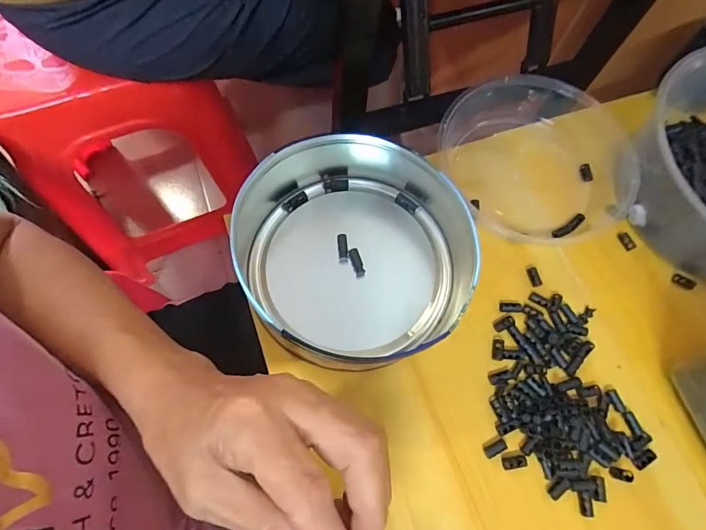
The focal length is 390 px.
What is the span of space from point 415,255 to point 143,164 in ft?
2.78

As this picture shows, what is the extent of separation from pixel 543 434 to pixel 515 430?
2.1 centimetres

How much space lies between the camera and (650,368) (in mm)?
351

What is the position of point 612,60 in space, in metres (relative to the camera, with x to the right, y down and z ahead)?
(0.378, -0.298, 0.569)

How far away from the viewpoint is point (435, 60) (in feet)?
1.57

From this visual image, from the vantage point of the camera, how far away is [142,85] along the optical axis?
0.53 meters

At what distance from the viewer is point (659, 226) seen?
38.2 centimetres

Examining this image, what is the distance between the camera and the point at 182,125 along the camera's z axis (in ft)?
1.90

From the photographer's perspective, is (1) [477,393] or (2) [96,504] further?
(1) [477,393]

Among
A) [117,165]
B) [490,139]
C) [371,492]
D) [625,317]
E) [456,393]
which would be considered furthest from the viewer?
[117,165]

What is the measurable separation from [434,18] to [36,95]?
1.658 feet

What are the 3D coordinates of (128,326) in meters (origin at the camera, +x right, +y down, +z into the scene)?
(-0.145, 0.039, 0.256)

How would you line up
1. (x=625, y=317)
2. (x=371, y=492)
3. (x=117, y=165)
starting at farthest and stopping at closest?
(x=117, y=165) → (x=625, y=317) → (x=371, y=492)

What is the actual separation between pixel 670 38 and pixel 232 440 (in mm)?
680

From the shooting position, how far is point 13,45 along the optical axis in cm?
53.5

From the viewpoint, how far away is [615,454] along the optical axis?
31.9 centimetres

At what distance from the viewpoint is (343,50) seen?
1.959ft

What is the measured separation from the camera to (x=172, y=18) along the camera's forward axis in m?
0.45

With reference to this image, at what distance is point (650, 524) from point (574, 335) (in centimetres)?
15.0

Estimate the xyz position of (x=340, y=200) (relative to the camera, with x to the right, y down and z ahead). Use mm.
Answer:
(-12, -65, 396)

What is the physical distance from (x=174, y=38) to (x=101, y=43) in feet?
0.26

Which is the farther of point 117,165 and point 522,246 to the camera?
point 117,165

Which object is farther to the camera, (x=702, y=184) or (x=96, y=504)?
(x=702, y=184)
